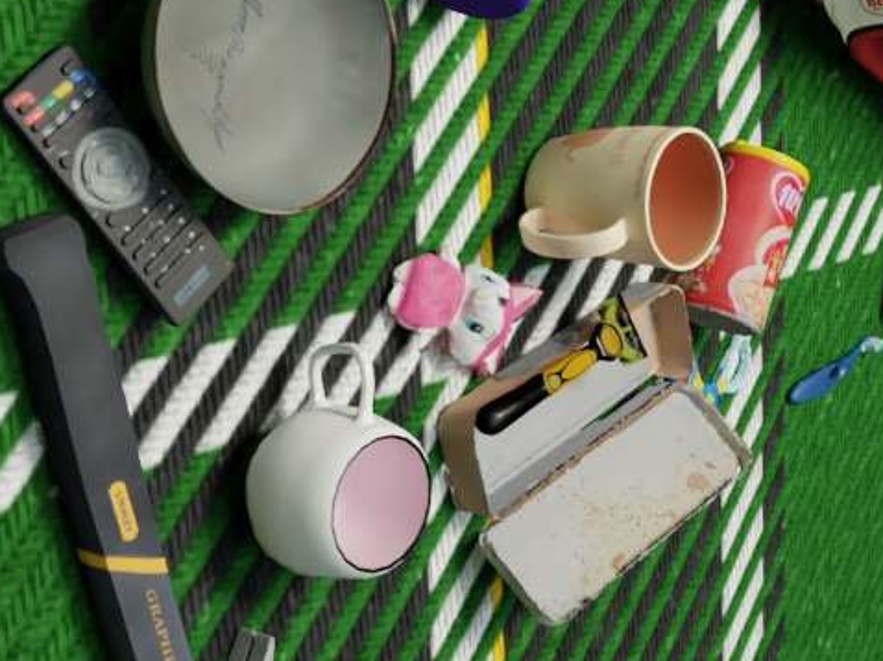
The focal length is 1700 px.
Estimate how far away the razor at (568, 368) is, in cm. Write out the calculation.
Edge pixels: (474, 420), (639, 334)
Actual span across the line of sight: about 11.1 cm
Span in the image = sqrt((639 - 474)^2 + (420 - 334)^2) = 186 px
Depth = focal length * actual span / span in the image = 1700 * 11.1 / 186 = 101.5 cm
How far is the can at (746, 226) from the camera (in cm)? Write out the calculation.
Edge pixels: (769, 148), (716, 328)
Actual span across the line of sight: about 12.9 cm
Span in the image = sqrt((769 - 716)^2 + (328 - 148)^2) = 188 px
Depth = focal length * actual span / span in the image = 1700 * 12.9 / 188 = 116.6 cm
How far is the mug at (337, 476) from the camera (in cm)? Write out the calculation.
Edge pixels: (337, 342), (337, 579)
Actual span across the line of sight: about 12.3 cm
Span in the image = 579 - 342 = 237 px
Depth = focal length * actual span / span in the image = 1700 * 12.3 / 237 = 88.2 cm
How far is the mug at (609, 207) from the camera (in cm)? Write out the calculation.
Edge pixels: (523, 198), (726, 198)
Actual span across the line of sight: about 12.2 cm
Span in the image = 726 - 523 = 203 px
Depth = focal length * actual span / span in the image = 1700 * 12.2 / 203 = 102.2 cm
